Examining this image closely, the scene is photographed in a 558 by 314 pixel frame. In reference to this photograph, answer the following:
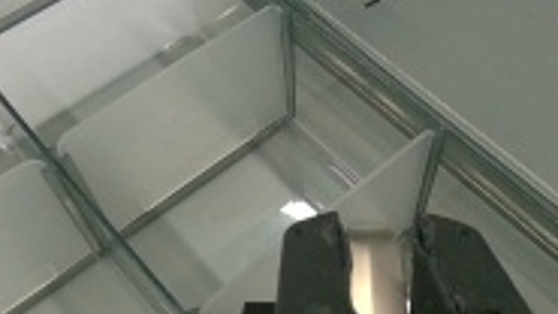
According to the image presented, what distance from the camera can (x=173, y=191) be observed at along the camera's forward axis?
17.7cm

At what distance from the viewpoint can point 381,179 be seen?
12.9cm

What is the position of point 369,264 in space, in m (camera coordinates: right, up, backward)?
(0.013, -0.016, -0.096)

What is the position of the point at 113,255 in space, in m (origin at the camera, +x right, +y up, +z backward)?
(-0.041, -0.025, -0.166)

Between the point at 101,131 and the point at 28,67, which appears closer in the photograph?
the point at 101,131

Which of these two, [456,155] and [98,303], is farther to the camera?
[98,303]

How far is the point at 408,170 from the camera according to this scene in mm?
138

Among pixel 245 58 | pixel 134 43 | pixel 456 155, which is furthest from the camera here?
pixel 134 43

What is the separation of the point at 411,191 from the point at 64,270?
87 mm

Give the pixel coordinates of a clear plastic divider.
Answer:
(390, 194)

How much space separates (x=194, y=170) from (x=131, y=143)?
0.03m

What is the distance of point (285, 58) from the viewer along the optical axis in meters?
0.17

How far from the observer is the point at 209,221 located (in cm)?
17.4

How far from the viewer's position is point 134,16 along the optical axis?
190mm

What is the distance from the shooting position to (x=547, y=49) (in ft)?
0.65

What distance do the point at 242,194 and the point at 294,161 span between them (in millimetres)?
17

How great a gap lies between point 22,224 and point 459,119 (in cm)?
11.2

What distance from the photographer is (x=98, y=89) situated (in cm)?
19.8
